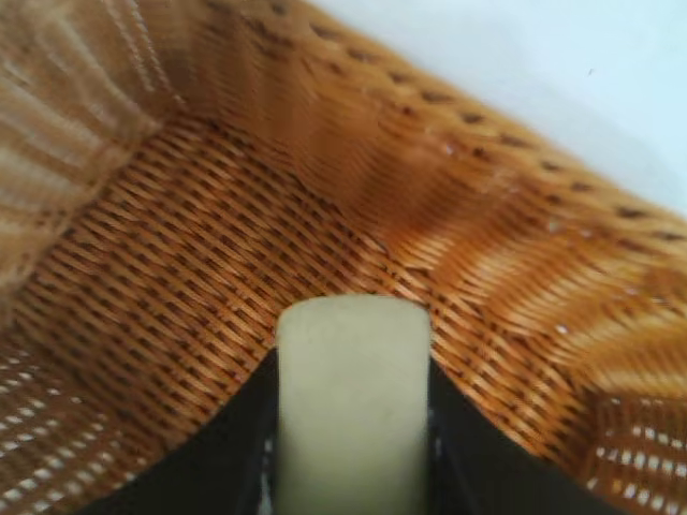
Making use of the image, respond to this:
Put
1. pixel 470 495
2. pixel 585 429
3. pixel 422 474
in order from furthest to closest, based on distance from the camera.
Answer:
pixel 585 429
pixel 422 474
pixel 470 495

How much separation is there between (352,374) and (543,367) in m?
0.154

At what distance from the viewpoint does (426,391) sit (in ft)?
0.318

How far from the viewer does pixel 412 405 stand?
9.1cm

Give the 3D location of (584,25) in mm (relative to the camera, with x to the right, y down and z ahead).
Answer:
(99, -92, 231)

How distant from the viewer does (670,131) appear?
0.740 feet

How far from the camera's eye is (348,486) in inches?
3.35

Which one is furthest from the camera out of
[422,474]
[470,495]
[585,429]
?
[585,429]

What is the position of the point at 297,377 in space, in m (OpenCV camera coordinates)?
(-0.008, 0.022, 0.092)

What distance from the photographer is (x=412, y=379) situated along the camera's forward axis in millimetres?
93

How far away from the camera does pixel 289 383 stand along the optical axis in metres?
0.092

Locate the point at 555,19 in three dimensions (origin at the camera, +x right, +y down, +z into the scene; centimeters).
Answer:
(8.7, -9.4, 23.2)

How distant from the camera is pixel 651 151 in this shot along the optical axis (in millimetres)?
226

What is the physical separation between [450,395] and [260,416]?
0.108 ft

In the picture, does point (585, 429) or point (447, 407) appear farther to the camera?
point (585, 429)

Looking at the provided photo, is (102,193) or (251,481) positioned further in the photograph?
(102,193)

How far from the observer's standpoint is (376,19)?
0.237 meters

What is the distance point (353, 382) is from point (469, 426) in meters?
0.019

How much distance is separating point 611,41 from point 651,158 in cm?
5.1

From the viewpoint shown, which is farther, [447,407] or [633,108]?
[633,108]

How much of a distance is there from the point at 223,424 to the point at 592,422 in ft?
0.584

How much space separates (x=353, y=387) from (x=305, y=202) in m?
0.146

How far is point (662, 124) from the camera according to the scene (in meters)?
0.226
